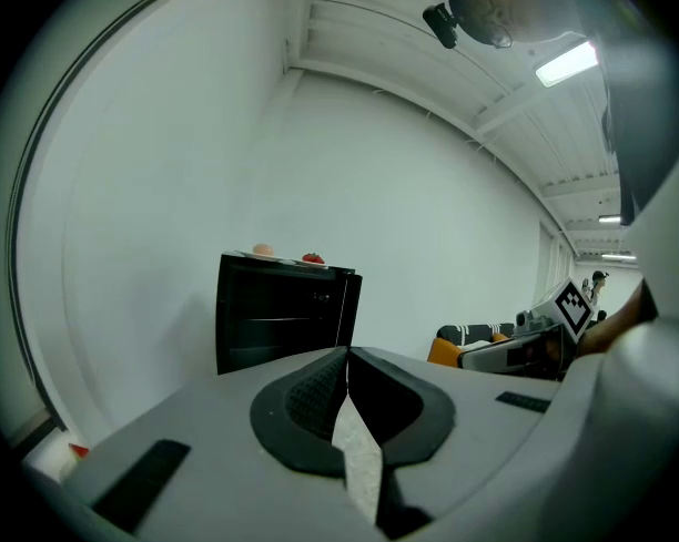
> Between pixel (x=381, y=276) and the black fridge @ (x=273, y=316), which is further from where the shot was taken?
Pixel (x=381, y=276).
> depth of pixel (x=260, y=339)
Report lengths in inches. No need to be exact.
25 in.
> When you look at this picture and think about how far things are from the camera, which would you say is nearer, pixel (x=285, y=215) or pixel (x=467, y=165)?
Pixel (x=285, y=215).
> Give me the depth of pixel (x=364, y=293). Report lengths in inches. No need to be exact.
48 in.
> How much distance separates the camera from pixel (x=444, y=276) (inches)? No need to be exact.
53 in.
